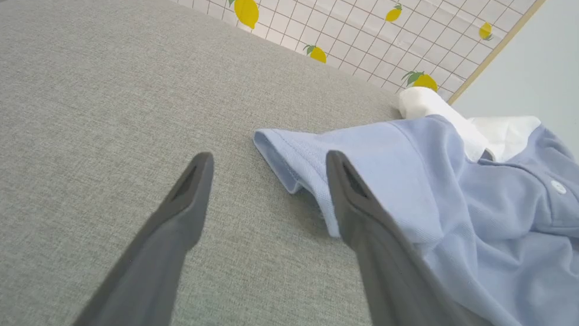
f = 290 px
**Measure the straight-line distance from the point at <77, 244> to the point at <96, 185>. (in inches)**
1.4 in

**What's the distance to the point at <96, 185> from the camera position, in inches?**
6.2 in

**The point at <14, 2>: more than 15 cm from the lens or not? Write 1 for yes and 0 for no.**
1

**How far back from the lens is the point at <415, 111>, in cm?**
31.4 cm

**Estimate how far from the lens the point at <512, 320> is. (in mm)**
185 mm

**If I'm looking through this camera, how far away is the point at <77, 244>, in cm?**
13.6 cm

